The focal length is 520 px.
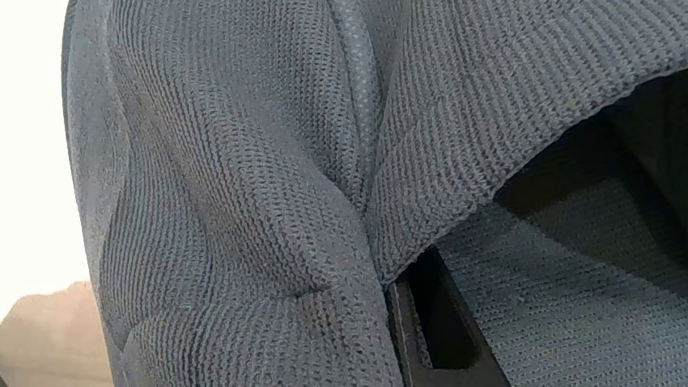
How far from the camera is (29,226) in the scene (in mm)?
558

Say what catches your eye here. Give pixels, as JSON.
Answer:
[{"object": "slippers", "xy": [256, 199]}]

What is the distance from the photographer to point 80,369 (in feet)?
1.749

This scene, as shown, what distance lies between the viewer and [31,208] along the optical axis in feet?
1.847

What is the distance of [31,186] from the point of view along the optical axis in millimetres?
569

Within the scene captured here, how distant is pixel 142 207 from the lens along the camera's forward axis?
4.18 inches

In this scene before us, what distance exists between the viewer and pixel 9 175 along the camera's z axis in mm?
567

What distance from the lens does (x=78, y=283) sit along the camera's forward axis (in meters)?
0.556

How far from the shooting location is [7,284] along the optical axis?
540 mm

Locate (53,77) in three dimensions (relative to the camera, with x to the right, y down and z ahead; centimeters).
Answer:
(-34.3, -13.7, 60.5)

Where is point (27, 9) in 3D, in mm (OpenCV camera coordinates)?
(-378, -219, 615)
